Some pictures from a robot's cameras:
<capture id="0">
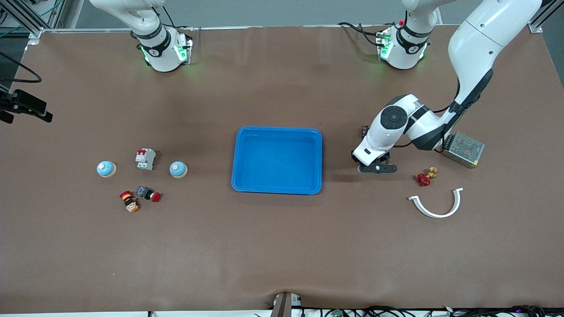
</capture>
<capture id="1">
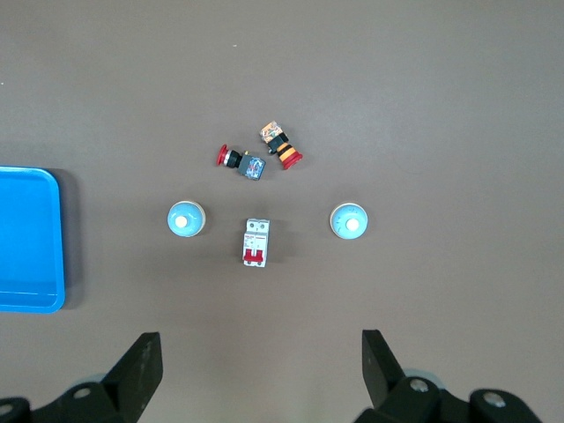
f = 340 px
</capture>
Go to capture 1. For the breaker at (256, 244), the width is 4.0 centimeters.
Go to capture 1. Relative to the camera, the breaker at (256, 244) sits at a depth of 54.8 centimeters.
